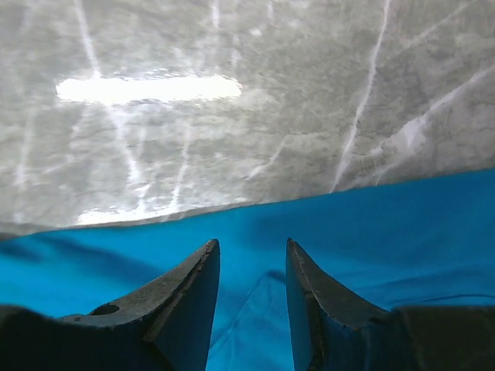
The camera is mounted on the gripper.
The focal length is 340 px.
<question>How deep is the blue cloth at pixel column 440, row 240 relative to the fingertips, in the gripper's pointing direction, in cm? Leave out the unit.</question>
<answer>1.5</answer>
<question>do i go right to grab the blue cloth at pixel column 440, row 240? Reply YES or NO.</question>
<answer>YES</answer>
